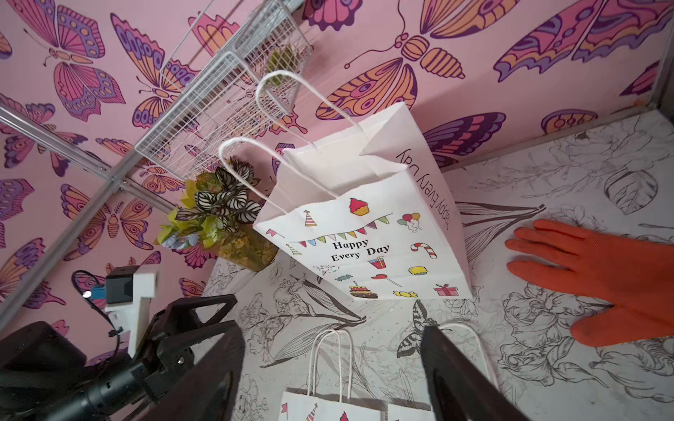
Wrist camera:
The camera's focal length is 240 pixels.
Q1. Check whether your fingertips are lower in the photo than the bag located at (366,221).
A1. Yes.

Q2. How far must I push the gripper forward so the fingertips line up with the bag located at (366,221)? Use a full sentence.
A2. The gripper's remaining advance to be level with the bag located at (366,221) is 6.6 in.

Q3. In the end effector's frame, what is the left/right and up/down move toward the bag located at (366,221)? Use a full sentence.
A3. The in-plane displacement from the gripper axis to the bag located at (366,221) amounts to 1.5 in right and 1.7 in down.

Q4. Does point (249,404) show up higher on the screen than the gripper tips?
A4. No.

